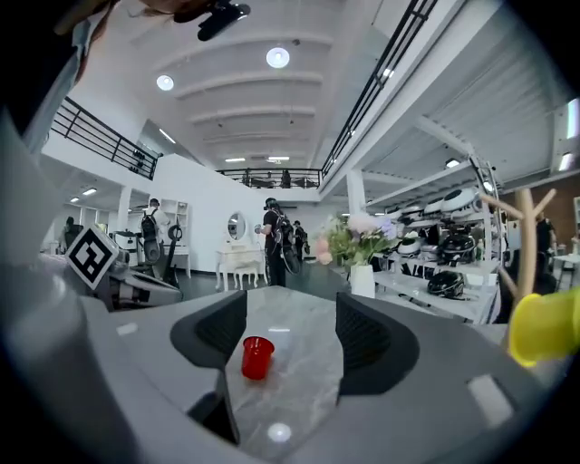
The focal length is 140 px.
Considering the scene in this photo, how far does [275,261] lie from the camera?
80.78 inches

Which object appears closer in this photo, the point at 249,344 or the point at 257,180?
the point at 249,344

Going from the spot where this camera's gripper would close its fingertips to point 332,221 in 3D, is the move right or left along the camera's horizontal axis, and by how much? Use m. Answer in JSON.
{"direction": "right", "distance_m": 0.141}

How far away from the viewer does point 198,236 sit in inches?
125.82

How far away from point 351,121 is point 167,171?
16.628ft

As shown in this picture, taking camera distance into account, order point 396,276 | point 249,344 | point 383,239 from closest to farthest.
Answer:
point 249,344 < point 383,239 < point 396,276

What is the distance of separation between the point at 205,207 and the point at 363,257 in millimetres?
3845

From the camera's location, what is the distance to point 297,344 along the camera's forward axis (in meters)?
0.31

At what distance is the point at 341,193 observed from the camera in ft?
15.88

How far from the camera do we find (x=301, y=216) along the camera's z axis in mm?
5677

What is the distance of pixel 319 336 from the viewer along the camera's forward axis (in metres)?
0.34

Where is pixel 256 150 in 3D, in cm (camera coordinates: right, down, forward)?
(-193.4, -433.2, 719.5)

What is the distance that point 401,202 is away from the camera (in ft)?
6.45

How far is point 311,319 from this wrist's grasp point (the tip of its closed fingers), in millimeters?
444

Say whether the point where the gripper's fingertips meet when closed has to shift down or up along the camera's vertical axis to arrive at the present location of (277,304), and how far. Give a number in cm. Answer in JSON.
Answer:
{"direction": "down", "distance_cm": 29.7}

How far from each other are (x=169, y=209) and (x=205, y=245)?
50.91 inches

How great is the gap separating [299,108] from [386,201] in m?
5.11

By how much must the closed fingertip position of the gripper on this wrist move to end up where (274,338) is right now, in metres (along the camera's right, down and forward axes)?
(-0.041, 0.276, 0.228)

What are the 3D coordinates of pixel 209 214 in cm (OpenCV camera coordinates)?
(-210.2, -31.0, 326.5)

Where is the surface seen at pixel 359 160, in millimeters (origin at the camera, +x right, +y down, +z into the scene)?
(1230, -1171, 2173)

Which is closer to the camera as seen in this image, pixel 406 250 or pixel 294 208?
pixel 406 250

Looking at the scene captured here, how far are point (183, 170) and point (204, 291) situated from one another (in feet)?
10.85

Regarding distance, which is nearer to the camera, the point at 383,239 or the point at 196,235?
the point at 383,239

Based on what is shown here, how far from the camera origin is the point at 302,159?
780.9cm

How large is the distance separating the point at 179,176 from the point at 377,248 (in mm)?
4620

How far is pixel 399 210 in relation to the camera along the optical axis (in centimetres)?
147.8

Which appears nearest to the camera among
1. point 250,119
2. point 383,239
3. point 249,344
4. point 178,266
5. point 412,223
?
point 249,344
